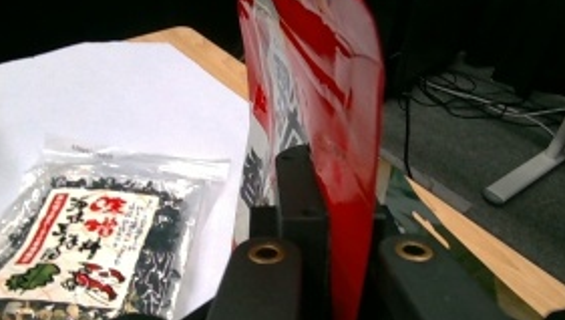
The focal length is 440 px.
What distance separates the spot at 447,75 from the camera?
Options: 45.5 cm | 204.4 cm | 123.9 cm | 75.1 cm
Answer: 204.4 cm
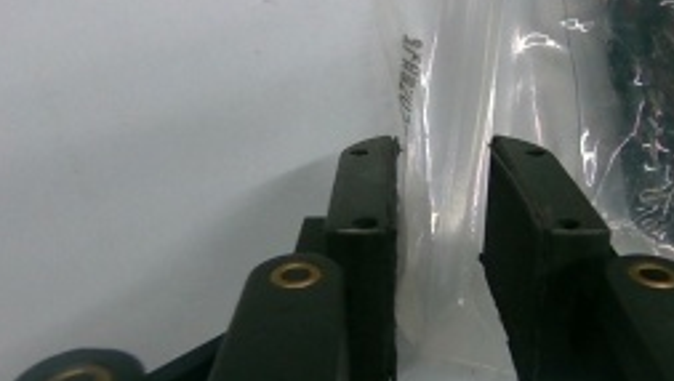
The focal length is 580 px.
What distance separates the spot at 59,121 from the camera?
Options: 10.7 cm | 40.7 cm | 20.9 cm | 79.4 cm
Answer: 10.7 cm
